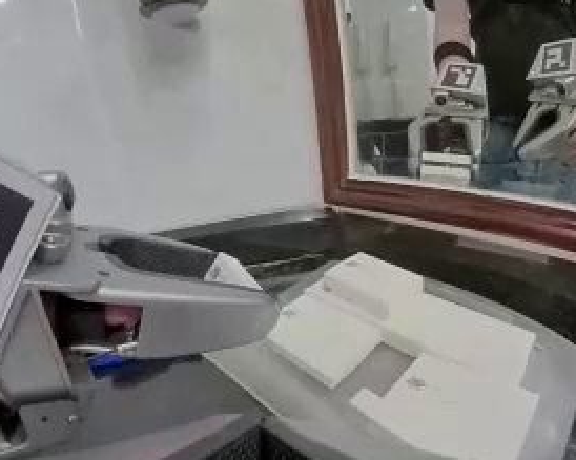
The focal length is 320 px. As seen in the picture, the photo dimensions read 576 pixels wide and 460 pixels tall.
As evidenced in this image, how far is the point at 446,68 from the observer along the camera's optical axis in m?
0.24

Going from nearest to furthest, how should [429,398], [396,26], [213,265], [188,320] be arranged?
[188,320], [429,398], [213,265], [396,26]

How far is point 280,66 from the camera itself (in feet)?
1.02

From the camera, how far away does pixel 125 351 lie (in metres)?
0.12

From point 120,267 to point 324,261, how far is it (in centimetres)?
30.5

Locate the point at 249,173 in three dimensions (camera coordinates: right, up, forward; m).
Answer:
(-0.043, 0.064, 0.353)

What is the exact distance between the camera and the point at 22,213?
0.08 m

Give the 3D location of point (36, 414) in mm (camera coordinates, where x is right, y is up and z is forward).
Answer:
(-108, -79, 99)

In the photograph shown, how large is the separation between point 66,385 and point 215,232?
278 mm

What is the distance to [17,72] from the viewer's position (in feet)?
0.89

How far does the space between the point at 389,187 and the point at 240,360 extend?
21.5 cm

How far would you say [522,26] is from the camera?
18.9 centimetres

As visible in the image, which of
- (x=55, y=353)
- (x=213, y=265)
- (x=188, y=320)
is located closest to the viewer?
(x=55, y=353)

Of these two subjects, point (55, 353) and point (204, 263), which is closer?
point (55, 353)

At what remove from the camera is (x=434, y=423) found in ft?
0.51

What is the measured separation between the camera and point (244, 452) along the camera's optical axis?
3.36 inches

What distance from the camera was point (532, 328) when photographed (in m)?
0.21

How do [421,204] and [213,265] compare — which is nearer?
[213,265]

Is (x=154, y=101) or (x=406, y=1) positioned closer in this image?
(x=406, y=1)

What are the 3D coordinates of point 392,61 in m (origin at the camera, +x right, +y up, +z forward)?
(0.096, 0.153, 0.268)

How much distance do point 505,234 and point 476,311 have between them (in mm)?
70

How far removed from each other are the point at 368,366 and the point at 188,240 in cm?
24.9

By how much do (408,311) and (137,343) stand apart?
0.684ft
